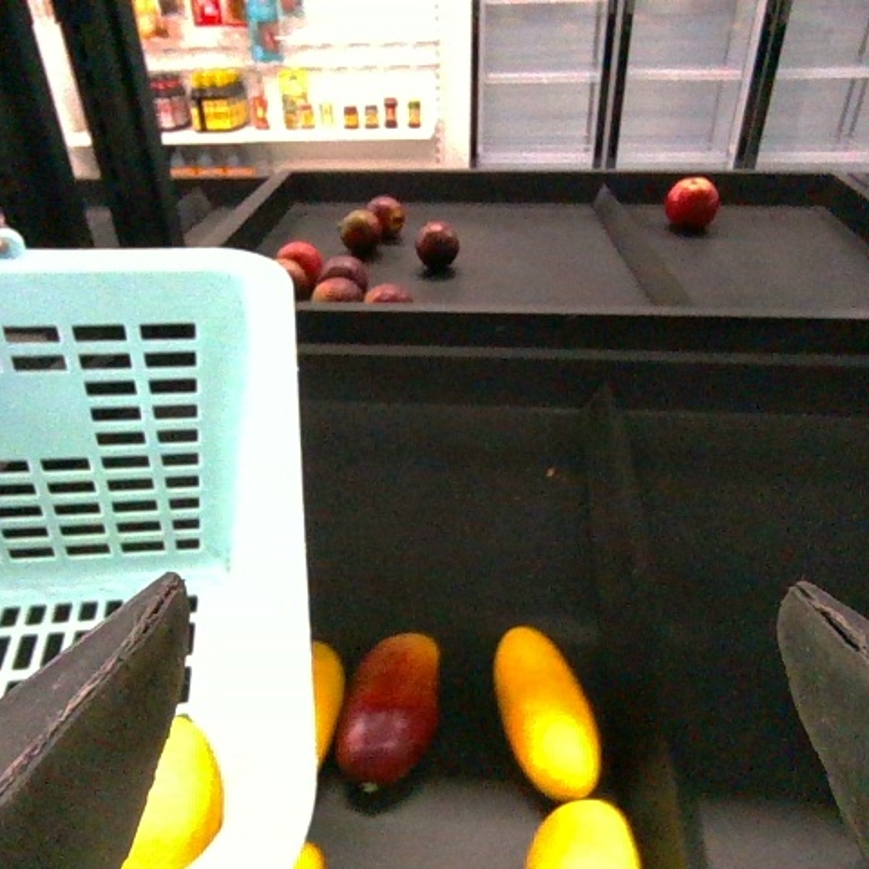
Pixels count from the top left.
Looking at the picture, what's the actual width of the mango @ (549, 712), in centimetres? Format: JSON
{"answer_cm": 6.2}
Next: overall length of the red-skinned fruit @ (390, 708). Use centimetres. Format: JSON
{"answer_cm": 9.7}
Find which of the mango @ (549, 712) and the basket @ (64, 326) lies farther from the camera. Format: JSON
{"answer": "mango"}
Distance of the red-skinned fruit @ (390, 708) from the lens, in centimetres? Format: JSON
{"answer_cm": 47.2}
